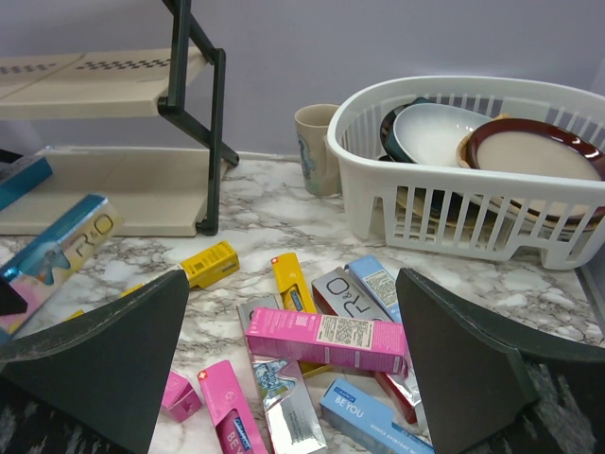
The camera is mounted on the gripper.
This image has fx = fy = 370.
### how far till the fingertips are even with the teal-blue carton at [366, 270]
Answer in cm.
19.2 cm.

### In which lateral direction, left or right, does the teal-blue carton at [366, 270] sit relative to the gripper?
Right.

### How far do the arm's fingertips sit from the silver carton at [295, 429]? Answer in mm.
251 mm.

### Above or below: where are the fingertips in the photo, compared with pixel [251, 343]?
Above.

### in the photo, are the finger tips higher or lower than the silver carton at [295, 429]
Higher.

